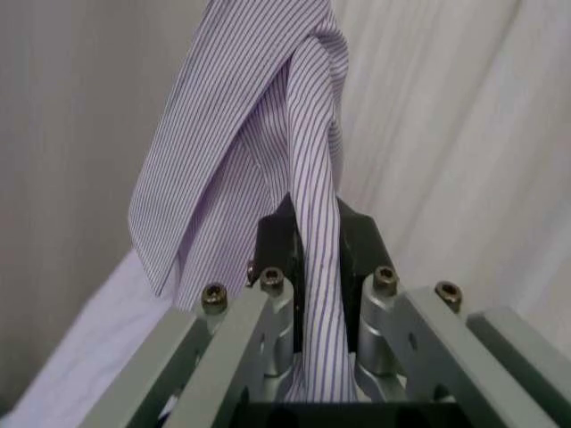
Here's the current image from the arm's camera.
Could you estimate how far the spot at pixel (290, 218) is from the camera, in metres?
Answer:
0.116
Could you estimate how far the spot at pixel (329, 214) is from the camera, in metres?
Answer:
0.112
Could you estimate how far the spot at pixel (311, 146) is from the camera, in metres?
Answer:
0.118
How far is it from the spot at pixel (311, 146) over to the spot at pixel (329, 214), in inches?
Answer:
0.9
